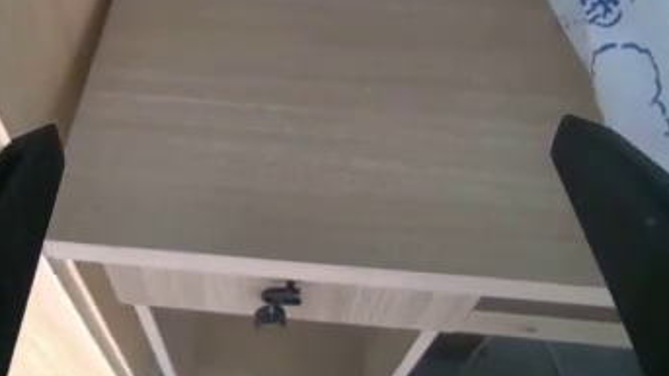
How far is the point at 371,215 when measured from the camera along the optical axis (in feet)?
1.478

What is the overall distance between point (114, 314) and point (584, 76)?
532mm

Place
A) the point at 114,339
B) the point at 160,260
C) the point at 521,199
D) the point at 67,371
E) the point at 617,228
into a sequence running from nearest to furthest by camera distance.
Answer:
the point at 617,228, the point at 160,260, the point at 521,199, the point at 114,339, the point at 67,371

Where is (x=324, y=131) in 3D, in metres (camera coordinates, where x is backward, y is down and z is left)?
(-0.485, -0.042, 0.009)

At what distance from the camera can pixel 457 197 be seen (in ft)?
1.538

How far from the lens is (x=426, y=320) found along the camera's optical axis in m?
0.556

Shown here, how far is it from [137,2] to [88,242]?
232 mm

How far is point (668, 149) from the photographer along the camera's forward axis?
432 millimetres

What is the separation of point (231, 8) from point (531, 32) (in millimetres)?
257

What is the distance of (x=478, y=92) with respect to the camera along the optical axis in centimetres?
52.6

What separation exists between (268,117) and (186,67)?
3.23 inches

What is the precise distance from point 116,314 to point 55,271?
18.8cm

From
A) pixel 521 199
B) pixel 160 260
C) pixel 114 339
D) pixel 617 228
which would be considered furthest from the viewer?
pixel 114 339

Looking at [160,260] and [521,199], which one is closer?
[160,260]

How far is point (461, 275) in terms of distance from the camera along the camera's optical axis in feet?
1.424

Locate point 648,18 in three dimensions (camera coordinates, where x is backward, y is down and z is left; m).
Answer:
(-0.429, -0.107, -0.194)

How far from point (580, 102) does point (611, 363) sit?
0.794m

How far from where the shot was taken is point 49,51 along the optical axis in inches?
17.77

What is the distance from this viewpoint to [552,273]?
445 mm

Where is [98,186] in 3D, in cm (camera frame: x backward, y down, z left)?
(-43.3, -0.1, 16.6)

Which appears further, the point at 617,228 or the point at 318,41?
the point at 318,41

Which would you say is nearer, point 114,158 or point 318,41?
point 114,158

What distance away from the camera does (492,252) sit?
44.8 cm
